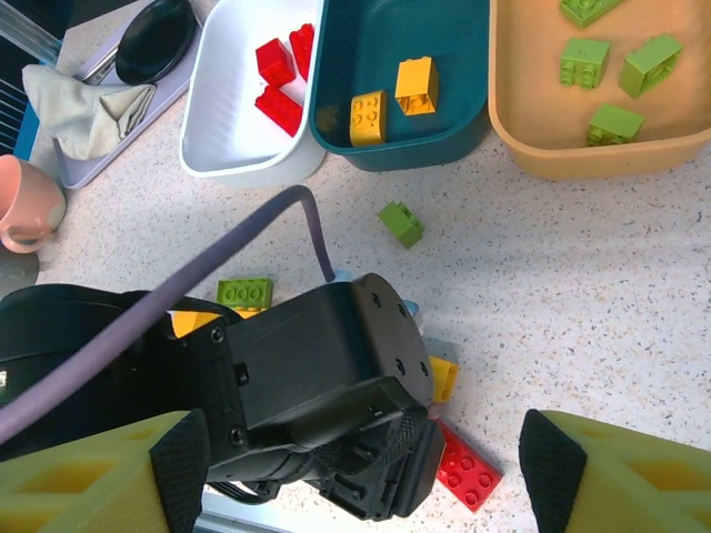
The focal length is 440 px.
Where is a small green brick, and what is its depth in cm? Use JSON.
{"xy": [398, 219], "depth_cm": 37.6}
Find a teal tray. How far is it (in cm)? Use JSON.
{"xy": [369, 36], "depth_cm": 47.9}
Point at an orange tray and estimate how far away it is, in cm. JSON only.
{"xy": [539, 116], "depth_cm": 37.4}
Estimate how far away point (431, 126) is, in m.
0.418
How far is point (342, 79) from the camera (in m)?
0.447
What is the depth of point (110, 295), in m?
0.162
